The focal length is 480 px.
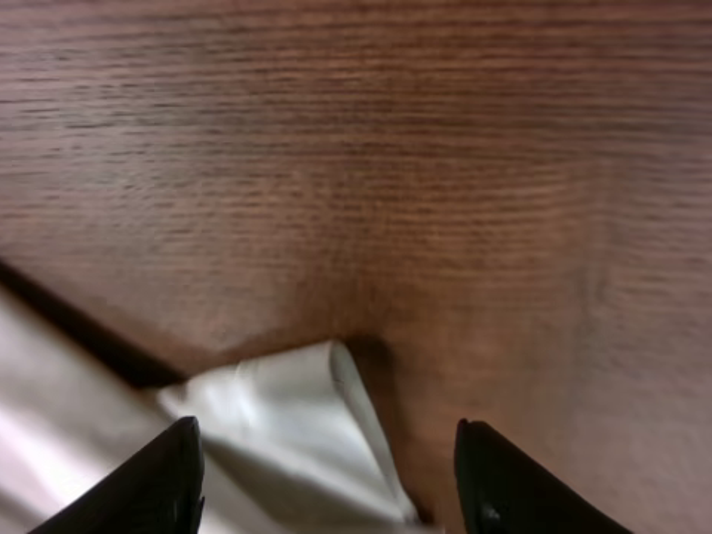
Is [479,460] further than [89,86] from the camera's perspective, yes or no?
No

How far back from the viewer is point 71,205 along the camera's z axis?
0.374ft

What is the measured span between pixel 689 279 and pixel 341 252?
7.2 centimetres

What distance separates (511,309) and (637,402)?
36 mm

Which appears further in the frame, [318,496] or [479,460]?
[318,496]

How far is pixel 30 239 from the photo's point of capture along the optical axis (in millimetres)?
118

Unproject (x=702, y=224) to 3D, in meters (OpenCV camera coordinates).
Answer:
(0.069, -0.008, 0.097)

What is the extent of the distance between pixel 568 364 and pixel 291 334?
0.208 ft

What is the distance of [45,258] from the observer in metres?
0.119

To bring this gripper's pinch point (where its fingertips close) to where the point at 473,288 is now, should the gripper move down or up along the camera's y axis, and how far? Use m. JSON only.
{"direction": "up", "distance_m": 0.030}

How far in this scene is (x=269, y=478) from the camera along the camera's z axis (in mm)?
123

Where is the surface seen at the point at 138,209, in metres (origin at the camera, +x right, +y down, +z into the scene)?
(-0.051, -0.014, 0.112)

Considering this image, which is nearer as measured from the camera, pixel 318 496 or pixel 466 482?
pixel 466 482

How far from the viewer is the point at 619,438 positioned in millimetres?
112

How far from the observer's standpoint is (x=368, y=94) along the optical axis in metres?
0.098

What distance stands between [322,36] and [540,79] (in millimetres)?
44

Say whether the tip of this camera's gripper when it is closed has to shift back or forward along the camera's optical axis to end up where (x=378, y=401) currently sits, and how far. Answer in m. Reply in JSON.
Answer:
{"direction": "forward", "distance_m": 0.023}

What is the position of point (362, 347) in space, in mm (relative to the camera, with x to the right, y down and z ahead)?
(2, 19, 114)

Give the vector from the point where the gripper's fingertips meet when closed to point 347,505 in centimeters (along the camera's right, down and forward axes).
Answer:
(0.1, 2.6, 2.8)

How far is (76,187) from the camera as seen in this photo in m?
0.113

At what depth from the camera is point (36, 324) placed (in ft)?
0.402

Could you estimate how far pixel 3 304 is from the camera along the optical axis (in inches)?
4.80

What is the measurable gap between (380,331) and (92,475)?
85 millimetres

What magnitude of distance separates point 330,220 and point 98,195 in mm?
56

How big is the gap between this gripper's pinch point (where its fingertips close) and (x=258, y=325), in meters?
0.036
